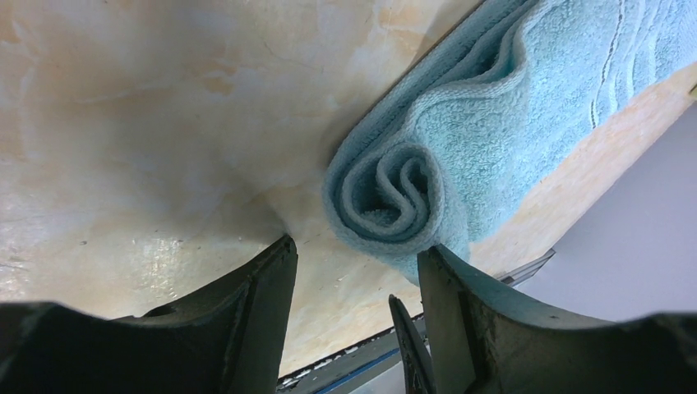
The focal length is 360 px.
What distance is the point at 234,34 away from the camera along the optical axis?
8.3 cm

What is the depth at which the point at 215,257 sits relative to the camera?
0.132 metres

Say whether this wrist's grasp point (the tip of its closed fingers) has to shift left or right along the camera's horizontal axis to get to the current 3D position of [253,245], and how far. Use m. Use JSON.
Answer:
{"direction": "left", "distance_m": 0.040}

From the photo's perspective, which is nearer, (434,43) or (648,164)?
(434,43)

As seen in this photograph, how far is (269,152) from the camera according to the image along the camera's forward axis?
0.371 feet

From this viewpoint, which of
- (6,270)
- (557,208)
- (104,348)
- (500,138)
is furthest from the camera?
(557,208)

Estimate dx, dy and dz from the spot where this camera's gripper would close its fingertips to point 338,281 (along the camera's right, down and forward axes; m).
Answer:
(-0.010, 0.031, 0.060)

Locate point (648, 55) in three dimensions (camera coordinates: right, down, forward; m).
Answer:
(0.175, -0.084, 0.209)

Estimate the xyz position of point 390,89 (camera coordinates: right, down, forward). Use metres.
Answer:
(0.013, -0.038, 0.126)

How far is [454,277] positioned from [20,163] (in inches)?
4.13

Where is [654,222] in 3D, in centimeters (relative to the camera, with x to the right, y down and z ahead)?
(54.2, 4.5, 63.4)

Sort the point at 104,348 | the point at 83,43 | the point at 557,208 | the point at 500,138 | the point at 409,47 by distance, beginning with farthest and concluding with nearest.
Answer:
the point at 557,208, the point at 500,138, the point at 409,47, the point at 83,43, the point at 104,348

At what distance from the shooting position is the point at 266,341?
0.335 feet

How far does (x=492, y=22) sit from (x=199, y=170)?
0.375 feet

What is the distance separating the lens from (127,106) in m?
0.080

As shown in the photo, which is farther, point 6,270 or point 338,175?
point 338,175

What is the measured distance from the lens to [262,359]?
97 millimetres

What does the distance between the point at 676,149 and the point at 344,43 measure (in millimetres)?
753

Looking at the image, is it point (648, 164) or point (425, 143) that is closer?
point (425, 143)

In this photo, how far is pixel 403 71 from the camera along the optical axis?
124mm

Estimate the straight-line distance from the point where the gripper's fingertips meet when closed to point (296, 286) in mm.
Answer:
53

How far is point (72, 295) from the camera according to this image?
0.345 ft

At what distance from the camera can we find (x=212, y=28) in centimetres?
8.0

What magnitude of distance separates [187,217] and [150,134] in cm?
3.2

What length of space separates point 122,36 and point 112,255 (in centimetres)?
6.5

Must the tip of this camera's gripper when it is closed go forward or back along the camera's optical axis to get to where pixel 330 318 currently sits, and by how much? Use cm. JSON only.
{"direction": "forward", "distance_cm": 9.1}

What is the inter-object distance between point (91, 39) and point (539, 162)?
22.7 centimetres
